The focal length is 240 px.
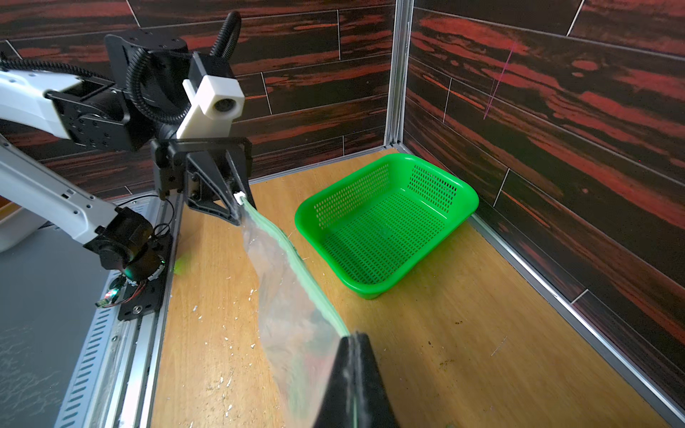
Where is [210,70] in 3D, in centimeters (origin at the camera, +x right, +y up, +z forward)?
(-12.4, 12.0, 21.7)

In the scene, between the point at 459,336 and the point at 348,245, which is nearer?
the point at 459,336

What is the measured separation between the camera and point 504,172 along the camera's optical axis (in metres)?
0.527

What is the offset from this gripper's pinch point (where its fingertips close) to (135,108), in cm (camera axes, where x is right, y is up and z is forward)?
(-25.6, 16.7, 19.3)

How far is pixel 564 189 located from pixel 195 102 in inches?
22.15

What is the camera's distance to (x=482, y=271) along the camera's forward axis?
0.520 metres

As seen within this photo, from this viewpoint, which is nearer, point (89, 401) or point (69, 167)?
point (89, 401)

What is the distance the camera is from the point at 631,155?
0.329 meters

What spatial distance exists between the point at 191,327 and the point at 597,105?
0.760 metres

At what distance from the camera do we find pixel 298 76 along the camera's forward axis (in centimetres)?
70.2

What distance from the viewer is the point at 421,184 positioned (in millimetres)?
653

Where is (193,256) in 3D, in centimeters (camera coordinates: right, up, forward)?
(-36.9, -10.0, 57.7)

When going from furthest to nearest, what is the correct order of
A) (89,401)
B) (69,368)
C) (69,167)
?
(69,167), (69,368), (89,401)

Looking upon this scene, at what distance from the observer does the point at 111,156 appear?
657mm

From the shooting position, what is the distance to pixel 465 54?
1.759 feet

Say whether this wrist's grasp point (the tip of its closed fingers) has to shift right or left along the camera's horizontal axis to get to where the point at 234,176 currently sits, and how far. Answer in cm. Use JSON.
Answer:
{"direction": "left", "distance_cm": 12.2}

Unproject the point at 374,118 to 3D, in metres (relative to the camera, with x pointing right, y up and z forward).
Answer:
(0.101, 0.319, 0.876)

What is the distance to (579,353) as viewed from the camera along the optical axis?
1.328 ft

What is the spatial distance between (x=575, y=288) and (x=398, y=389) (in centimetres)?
38.2

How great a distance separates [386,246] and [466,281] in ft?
0.591

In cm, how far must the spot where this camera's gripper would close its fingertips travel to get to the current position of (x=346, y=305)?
40.2

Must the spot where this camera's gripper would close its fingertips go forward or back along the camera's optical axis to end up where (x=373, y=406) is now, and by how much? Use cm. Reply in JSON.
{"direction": "back", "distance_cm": 3.2}

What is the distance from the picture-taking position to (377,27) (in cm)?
70.2

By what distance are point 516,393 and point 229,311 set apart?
515 millimetres

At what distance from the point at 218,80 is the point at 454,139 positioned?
1.948ft

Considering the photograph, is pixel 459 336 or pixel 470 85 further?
pixel 470 85

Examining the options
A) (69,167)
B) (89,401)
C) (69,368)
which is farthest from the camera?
(69,167)
